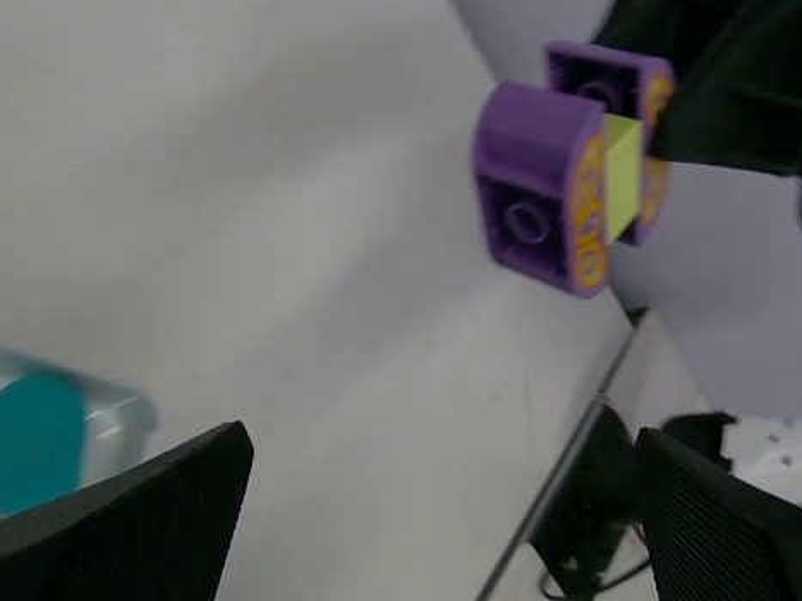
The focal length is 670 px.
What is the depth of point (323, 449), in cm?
43.8
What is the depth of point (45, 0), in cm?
37.4
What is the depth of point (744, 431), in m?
0.52
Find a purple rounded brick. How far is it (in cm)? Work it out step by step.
Location: (538, 155)
Endpoints: (537, 89), (541, 279)
Size in pixels = √((541 - 537)² + (279 - 89)²) = 190 px
Actual size ≈ 5.4 cm
Distance from the camera = focal length × actual size / size in pixels = 670 × 5.4 / 190 = 19.0 cm
